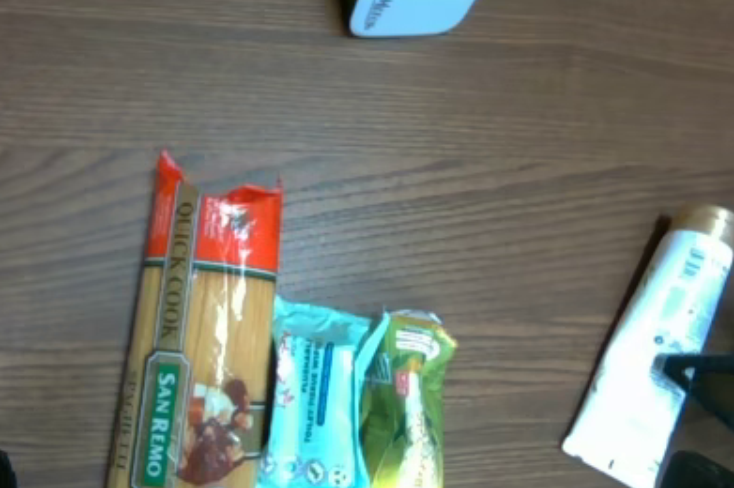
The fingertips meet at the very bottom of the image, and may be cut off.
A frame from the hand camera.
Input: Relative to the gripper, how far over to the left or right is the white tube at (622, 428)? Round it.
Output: Approximately 21 centimeters right.
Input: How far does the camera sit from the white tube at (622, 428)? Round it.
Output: That's 44 centimeters.
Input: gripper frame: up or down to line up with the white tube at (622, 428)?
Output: You'd move down.
